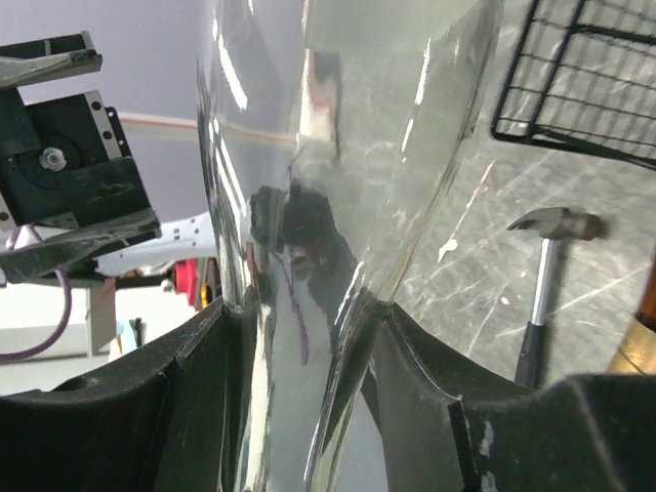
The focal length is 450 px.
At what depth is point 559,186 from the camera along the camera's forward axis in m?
0.323

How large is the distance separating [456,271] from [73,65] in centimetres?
34.0

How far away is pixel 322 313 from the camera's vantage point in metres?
0.108

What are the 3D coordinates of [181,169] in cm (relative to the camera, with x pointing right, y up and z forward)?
(-28.5, 14.9, 86.5)

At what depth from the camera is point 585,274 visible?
30.4 centimetres

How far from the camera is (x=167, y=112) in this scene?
782 mm

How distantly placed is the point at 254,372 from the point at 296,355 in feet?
0.045

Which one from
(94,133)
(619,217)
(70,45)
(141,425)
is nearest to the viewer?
(141,425)

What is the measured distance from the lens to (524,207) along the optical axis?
0.351 meters

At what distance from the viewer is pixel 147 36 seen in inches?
27.51

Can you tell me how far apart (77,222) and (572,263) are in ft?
1.142

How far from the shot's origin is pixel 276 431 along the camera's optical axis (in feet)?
0.402

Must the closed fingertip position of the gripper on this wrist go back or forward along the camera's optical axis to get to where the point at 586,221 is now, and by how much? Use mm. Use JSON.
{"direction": "forward", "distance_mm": 140}

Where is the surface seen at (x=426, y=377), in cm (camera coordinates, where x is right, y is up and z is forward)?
(1.7, -2.2, 7.6)

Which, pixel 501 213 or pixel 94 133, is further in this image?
pixel 501 213

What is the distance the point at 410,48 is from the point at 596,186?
26.6cm

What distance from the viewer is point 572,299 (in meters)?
0.313

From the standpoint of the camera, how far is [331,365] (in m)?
0.116

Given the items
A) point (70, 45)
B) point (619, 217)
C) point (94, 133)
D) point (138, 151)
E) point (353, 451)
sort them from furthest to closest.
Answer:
point (138, 151) → point (353, 451) → point (94, 133) → point (619, 217) → point (70, 45)

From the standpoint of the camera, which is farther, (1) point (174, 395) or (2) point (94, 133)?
(2) point (94, 133)

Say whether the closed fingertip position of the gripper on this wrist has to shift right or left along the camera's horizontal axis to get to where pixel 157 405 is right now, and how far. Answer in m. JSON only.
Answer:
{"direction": "left", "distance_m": 0.020}

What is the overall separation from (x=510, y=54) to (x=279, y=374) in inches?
13.72

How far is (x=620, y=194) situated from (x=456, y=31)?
252 mm

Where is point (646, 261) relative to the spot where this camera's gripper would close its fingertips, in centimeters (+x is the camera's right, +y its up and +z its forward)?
(20.0, 0.8, 12.0)

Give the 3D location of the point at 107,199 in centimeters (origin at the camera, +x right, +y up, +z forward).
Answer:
(-15.5, 3.3, 31.0)

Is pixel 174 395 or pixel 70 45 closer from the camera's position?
pixel 174 395

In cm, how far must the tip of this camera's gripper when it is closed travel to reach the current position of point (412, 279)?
35.0
